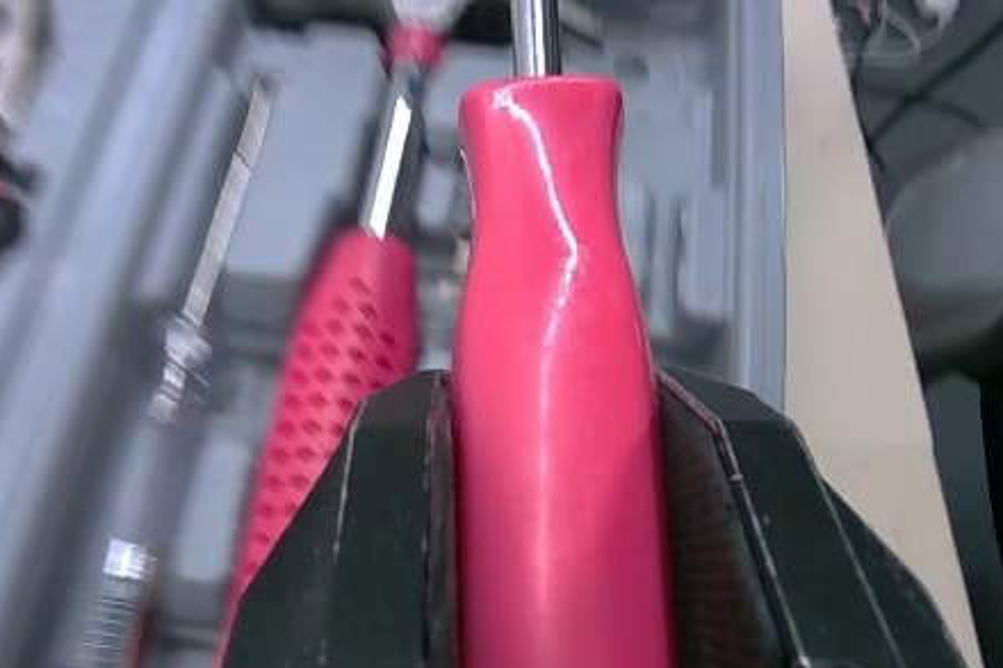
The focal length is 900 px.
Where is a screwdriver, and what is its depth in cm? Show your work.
Position in the image: (550, 500)
Edges: (455, 431), (658, 427)
Size in the image = sqrt((658 - 455)**2 + (431 - 427)**2) = 203 px
Real size ~ 1.9 cm
Distance = focal length * real size / size in the image = 900 * 1.9 / 203 = 8.4 cm
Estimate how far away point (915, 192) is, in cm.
38.6
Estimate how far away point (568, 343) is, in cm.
8.5
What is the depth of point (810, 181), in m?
0.201
